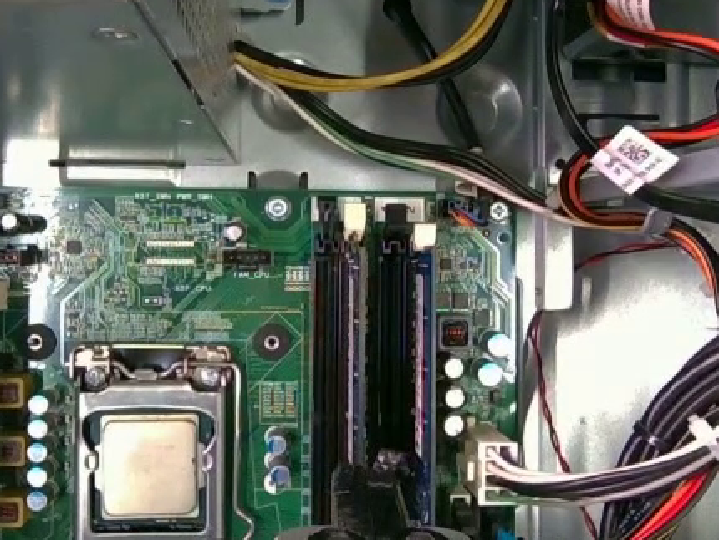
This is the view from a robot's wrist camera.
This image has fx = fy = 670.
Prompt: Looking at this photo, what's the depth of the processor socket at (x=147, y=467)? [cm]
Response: The processor socket at (x=147, y=467) sits about 20.6 centimeters away.

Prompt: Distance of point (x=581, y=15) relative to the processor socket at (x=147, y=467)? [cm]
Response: My estimate is 19.4 centimeters.

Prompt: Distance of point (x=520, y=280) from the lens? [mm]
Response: Roughly 232 millimeters from the viewpoint.

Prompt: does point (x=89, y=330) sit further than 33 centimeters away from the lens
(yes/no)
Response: No

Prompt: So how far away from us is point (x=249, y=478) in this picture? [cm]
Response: The camera is 21.6 centimeters from point (x=249, y=478).

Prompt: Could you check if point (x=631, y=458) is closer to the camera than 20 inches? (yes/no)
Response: Yes

